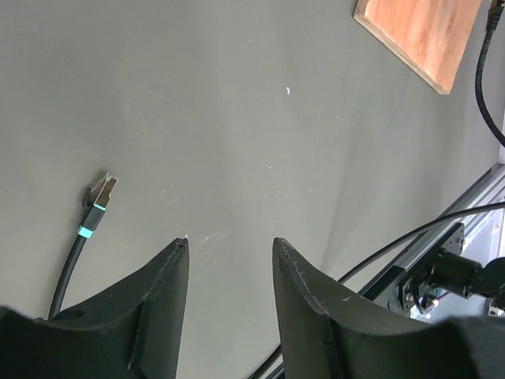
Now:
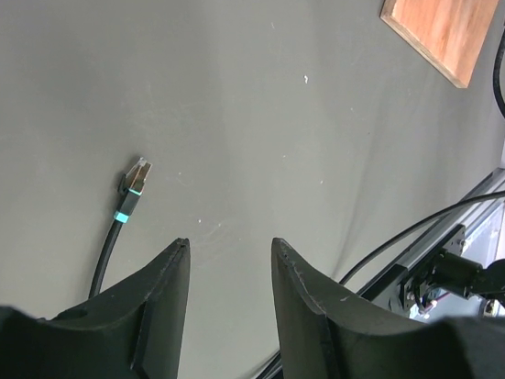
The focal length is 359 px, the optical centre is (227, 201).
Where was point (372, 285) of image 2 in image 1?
[371, 287]
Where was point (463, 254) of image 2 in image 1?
[462, 253]
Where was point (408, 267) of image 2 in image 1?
[406, 268]
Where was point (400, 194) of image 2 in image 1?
[390, 195]
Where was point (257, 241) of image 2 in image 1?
[242, 250]
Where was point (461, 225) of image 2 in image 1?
[460, 223]
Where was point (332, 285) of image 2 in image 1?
on the gripper
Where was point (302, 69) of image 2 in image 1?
[278, 79]
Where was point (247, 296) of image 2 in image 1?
[235, 304]
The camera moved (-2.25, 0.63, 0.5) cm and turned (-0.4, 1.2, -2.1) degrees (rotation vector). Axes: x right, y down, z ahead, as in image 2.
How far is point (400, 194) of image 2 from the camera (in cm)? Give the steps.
Same point in image 1: (390, 195)
Lens distortion: small
With the camera's turn undone = (390, 195) rotated by (0.4, -1.2, 2.1) degrees = (381, 198)
Shift in x = 381 − 400 = -19 px
Pixels from centre = 381 − 227 = 154 px
Depth = (focal length × move right − pixels from centre × move ahead) / shift = (359 × (-2.25) − 154 × 0.5) / (-19) = (-807.75 − 77) / (-19) = -884.75 / (-19) = 46.6 cm
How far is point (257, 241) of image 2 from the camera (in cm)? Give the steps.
Same point in image 1: (242, 250)
Lens distortion: small
With the camera's turn undone = (242, 250) rotated by (0.4, -1.2, 2.1) degrees = (233, 248)
Shift in x = 233 − 257 = -24 px
Pixels from centre = 233 − 227 = 6 px
Depth = (focal length × move right − pixels from centre × move ahead) / shift = (359 × (-2.25) − 6 × 0.5) / (-24) = (-807.75 − 3) / (-24) = -810.75 / (-24) = 33.8 cm
